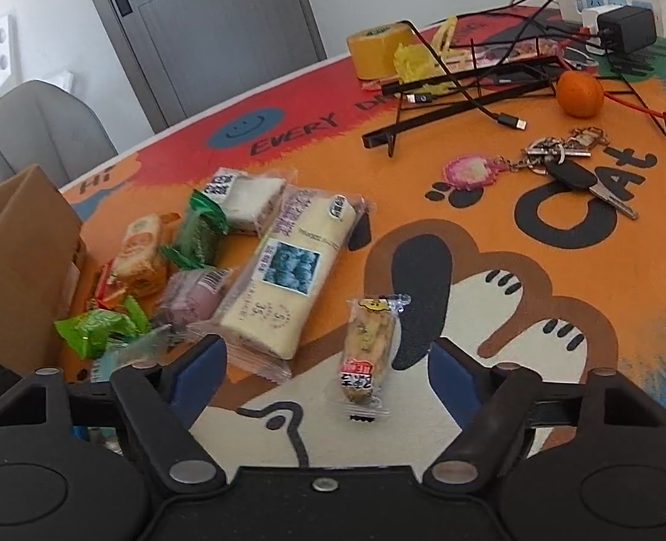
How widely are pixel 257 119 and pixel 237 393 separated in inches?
14.29

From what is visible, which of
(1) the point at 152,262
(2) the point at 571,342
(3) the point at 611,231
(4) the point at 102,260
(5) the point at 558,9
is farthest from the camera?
(5) the point at 558,9

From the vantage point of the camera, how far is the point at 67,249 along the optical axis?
0.325 m

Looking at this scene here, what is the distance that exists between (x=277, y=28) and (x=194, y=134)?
1557 mm

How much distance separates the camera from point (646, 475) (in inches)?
1.93

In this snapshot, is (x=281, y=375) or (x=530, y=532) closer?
(x=530, y=532)

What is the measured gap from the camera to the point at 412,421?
186 mm

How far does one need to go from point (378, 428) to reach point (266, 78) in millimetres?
1994

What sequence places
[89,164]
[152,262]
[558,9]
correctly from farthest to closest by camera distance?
[89,164], [558,9], [152,262]

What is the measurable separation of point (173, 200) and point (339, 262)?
21.1 centimetres

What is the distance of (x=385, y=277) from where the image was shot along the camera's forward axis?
255 millimetres

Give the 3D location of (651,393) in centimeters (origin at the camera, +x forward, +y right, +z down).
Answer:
(15.5, 14.0, 5.7)

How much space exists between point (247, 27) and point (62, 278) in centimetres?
180.2

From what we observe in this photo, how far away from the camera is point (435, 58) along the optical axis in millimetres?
405

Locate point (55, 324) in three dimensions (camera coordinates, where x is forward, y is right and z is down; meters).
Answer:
(0.255, -0.183, 0.039)

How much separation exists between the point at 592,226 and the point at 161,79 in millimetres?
1923

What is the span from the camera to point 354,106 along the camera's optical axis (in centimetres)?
44.3

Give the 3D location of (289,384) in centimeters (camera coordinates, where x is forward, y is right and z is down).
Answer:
(21.9, -2.2, 5.7)

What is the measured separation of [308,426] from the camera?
0.198 m

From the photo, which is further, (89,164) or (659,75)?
(89,164)

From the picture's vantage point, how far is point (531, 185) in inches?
10.79

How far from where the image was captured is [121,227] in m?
0.396

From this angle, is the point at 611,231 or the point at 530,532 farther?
the point at 611,231
